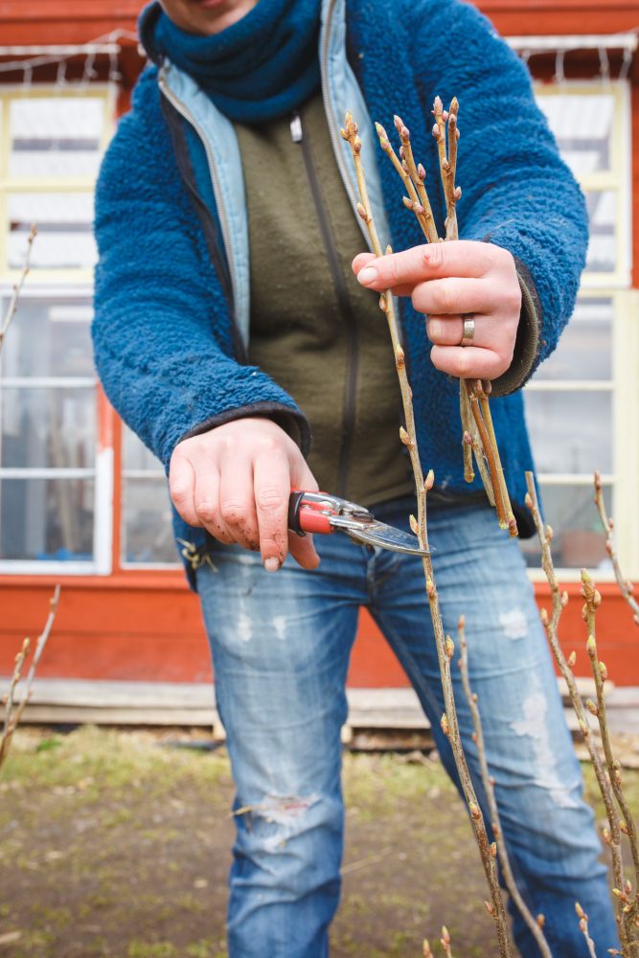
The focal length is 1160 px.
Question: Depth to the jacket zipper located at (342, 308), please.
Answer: 1166 mm

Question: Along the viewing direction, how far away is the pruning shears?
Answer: 826 mm

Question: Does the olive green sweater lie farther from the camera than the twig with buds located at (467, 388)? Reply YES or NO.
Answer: YES

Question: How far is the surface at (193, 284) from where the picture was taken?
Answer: 1155 mm

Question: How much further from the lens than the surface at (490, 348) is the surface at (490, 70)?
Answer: 322 mm

